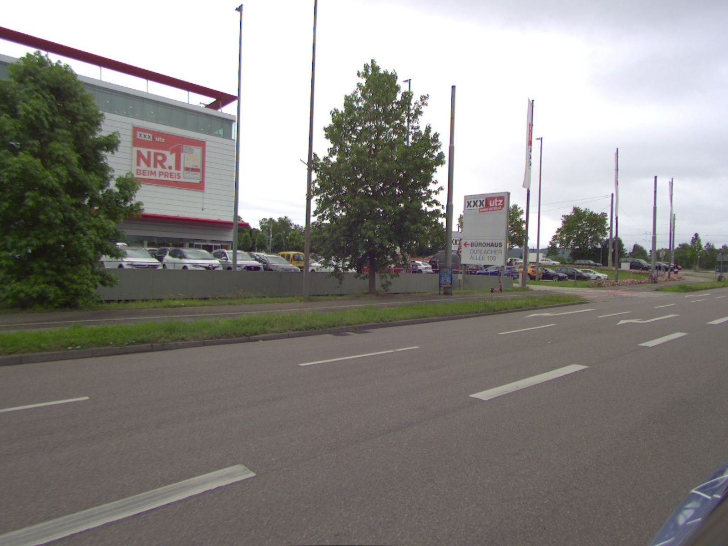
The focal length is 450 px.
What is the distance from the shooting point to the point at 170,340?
8633 mm

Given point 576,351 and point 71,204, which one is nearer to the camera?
point 576,351

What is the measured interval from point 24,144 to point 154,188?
210 feet

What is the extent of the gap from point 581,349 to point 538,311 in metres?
8.19

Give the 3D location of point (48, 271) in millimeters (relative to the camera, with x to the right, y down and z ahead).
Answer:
(-8219, -28, 11405)

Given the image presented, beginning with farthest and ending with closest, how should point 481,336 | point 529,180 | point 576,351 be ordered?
point 529,180, point 481,336, point 576,351

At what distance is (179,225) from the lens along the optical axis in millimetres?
71716

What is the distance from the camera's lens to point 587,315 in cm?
1517

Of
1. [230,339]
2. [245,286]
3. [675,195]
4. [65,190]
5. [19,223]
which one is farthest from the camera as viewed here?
[675,195]

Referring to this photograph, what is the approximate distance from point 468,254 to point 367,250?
381 inches

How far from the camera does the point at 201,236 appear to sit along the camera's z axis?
243 ft

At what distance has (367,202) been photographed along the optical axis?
1879 cm

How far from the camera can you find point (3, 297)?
10828 millimetres

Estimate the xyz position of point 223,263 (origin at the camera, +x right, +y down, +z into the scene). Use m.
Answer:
(-7.61, -0.49, 24.05)

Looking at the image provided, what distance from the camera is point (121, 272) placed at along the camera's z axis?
1841cm

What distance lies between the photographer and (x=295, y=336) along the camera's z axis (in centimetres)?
1042

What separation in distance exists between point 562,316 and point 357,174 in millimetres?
9285

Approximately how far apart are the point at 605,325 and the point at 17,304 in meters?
15.9

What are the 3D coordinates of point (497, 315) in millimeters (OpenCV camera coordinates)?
(4513, 1363, 15533)

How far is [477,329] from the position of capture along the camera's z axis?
11901 mm

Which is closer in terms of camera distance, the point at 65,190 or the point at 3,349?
the point at 3,349

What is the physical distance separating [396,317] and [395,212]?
262 inches

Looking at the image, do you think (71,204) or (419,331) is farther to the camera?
(71,204)
